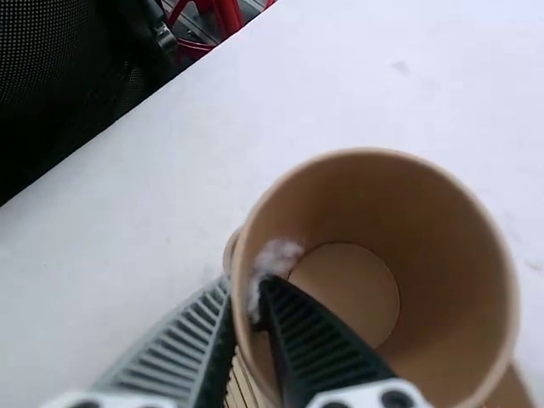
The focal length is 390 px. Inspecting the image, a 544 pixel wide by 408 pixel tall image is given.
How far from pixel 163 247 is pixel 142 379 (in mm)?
195

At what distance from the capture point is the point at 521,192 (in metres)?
0.254

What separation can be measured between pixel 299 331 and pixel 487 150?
0.223 meters

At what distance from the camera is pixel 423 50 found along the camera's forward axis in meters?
0.277

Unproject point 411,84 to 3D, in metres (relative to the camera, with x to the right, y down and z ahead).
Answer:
(0.103, -0.081, 0.272)

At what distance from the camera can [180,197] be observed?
27.9 cm

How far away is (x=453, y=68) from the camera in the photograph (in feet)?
0.895

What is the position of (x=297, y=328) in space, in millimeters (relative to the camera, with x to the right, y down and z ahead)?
(9, 35, 104)

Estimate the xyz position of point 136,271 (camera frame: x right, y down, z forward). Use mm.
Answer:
(-91, 51, 273)

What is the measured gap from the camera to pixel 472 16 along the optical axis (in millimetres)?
280

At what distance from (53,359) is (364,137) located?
265mm

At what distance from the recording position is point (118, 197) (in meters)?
0.284

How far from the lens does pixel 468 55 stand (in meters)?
0.274

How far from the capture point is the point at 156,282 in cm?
27.0

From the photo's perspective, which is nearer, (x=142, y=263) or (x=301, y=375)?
(x=301, y=375)

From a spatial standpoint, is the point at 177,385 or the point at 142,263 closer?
the point at 177,385

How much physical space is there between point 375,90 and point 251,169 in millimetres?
105

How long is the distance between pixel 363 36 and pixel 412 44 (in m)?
0.036

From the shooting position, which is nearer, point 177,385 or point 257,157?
point 177,385

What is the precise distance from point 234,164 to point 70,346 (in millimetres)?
170

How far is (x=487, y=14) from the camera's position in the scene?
11.02 inches
